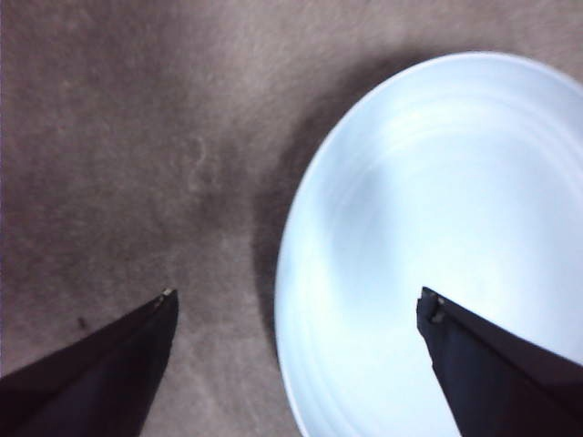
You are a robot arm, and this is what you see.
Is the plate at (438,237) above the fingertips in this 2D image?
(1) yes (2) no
1
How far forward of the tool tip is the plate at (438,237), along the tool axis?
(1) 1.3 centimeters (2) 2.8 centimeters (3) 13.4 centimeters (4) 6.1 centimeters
4
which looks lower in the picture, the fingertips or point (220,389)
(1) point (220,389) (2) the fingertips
1
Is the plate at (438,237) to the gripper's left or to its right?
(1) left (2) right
2
